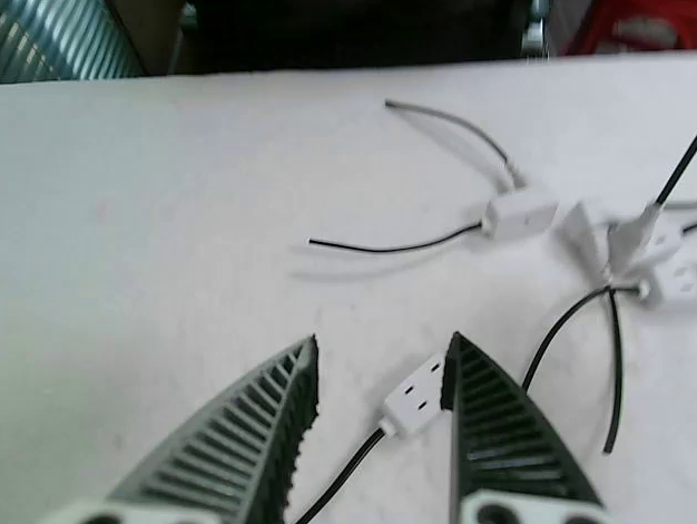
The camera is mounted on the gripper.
the connector seen at <519, 212> depth: 12.9 inches
which nearer the surface at <196, 219> vs the socket seen at <419, 396>: the socket seen at <419, 396>
true distance the socket seen at <419, 396> to the connector seen at <519, 212>: 5.3 inches
which farther the surface at <20, 393> vs the surface at <71, 120>: the surface at <71, 120>
the surface at <206, 199> camera distance: 13.8 inches
the surface at <380, 125> camera distance: 14.8 inches
depth of the surface at <681, 149>: 14.6 inches
